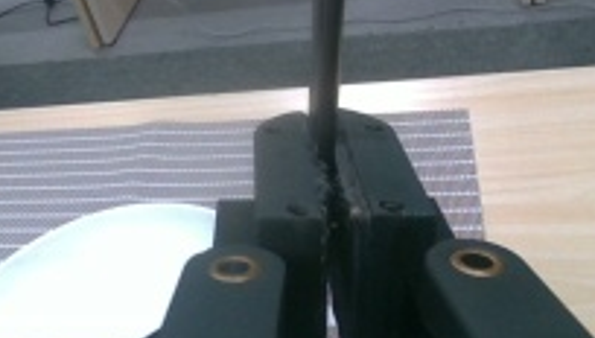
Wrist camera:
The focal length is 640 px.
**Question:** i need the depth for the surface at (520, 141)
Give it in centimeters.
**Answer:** 39.4 centimeters

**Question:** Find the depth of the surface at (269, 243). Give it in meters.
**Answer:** 0.078 meters

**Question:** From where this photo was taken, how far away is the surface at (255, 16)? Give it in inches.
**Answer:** 72.5 inches

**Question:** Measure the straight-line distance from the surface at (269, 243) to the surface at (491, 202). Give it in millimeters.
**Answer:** 306 millimeters

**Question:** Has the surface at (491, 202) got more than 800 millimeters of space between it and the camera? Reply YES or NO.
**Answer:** NO

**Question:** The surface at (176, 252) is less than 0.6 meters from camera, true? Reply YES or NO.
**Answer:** YES

